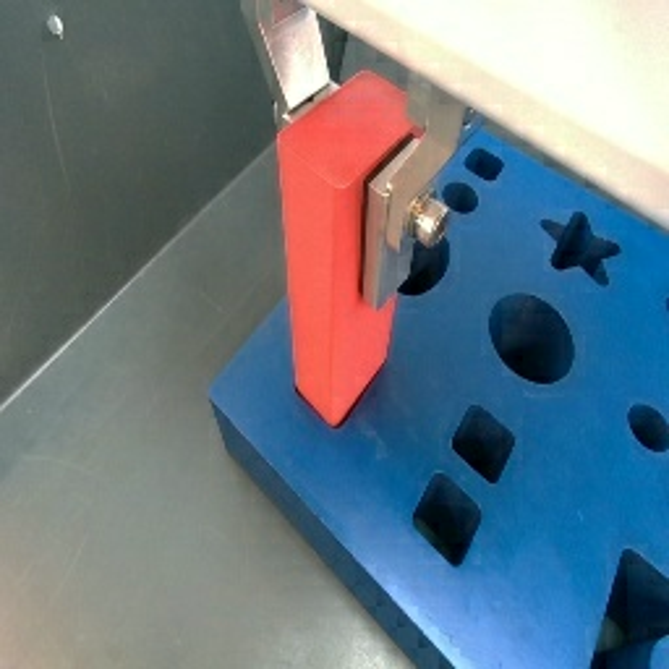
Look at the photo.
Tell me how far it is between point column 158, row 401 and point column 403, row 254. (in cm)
~17.4 centimetres
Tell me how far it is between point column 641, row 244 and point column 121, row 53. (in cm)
~31.7 centimetres
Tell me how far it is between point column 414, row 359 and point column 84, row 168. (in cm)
~21.0 centimetres
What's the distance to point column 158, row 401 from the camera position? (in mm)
~240 millimetres
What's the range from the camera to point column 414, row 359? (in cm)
~19.7 centimetres
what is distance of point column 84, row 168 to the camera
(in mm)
~242 millimetres
